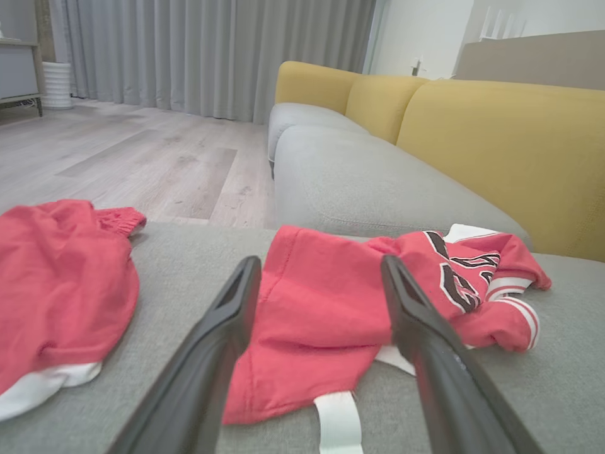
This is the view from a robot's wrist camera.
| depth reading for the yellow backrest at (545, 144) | 73.8 centimetres |
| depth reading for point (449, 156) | 113.5 centimetres |
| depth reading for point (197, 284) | 28.3 centimetres |
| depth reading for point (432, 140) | 127.3 centimetres |
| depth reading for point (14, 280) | 21.6 centimetres |
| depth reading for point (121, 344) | 21.4 centimetres |
